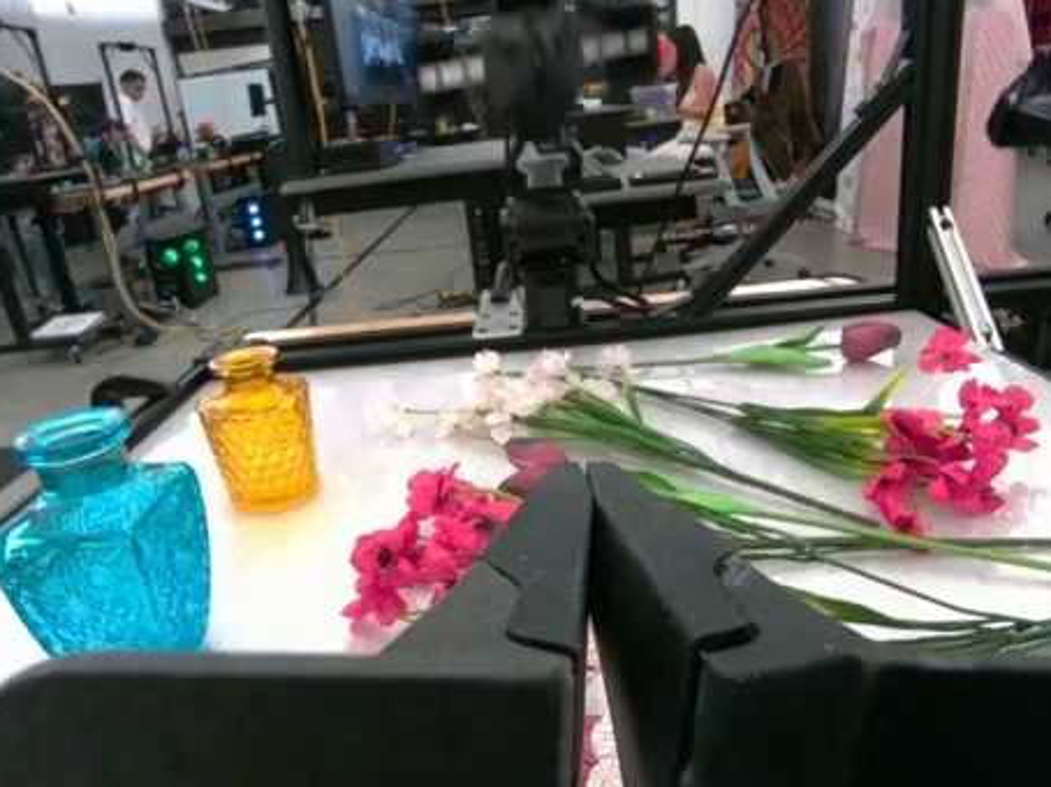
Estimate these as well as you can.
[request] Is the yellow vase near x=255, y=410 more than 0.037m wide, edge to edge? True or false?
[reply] true
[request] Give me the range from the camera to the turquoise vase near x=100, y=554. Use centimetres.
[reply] 31.7
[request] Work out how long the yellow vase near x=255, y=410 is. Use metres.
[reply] 0.113
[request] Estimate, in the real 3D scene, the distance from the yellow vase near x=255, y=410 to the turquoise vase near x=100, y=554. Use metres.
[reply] 0.187
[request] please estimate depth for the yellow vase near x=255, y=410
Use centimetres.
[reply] 49.6
